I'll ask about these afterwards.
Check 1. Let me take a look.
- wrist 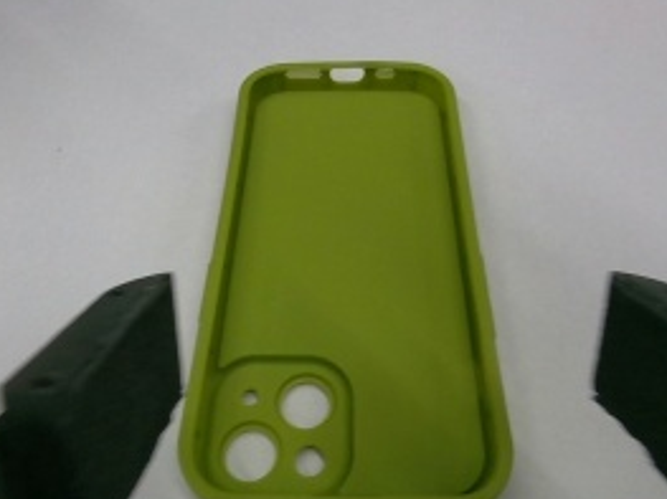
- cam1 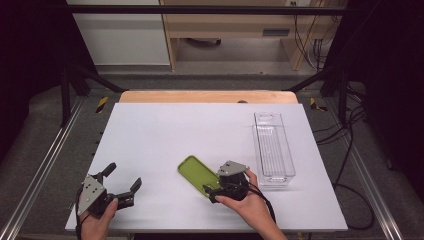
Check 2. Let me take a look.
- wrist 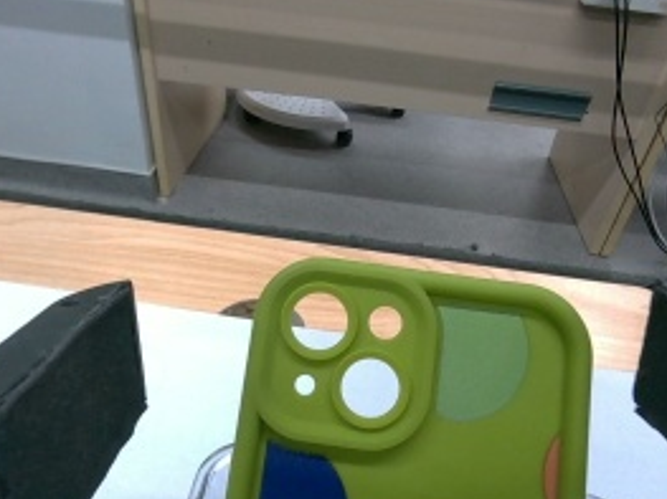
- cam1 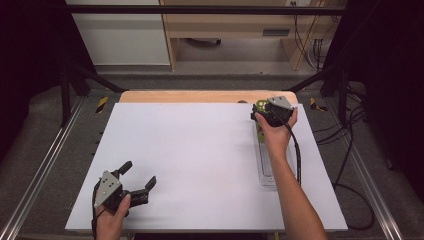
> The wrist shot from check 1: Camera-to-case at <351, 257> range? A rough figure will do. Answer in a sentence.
The camera is 167 millimeters from the case at <351, 257>.
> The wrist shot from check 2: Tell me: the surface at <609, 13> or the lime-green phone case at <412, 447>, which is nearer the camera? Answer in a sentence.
That's the lime-green phone case at <412, 447>.
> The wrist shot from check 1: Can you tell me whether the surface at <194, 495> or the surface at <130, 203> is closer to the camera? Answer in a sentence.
The closer one is the surface at <194, 495>.
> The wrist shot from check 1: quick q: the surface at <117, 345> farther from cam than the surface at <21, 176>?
no
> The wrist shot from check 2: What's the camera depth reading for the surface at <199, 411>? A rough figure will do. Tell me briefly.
Estimated at 221 millimeters.
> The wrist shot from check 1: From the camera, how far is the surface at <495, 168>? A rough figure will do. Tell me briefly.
Depth: 188 millimeters.
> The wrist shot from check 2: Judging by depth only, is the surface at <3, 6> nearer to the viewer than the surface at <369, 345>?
no
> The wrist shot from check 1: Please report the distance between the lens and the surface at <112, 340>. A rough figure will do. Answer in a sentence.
The camera is 74 millimeters from the surface at <112, 340>.
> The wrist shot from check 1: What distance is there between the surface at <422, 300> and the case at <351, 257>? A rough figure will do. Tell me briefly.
About 25 millimeters.
